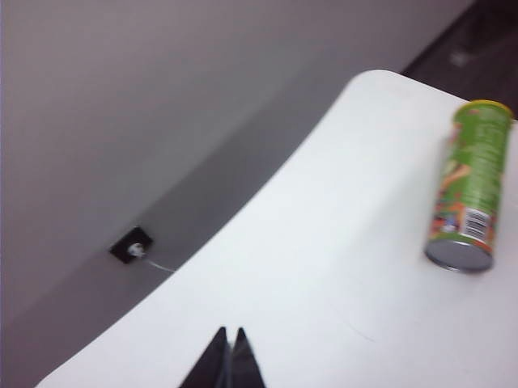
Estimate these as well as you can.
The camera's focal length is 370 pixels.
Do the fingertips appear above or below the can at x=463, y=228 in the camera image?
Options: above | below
below
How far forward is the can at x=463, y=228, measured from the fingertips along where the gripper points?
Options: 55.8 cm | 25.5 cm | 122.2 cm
25.5 cm
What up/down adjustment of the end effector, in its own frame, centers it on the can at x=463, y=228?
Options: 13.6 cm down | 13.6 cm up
13.6 cm down
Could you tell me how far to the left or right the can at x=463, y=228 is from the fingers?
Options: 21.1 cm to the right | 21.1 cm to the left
21.1 cm to the right
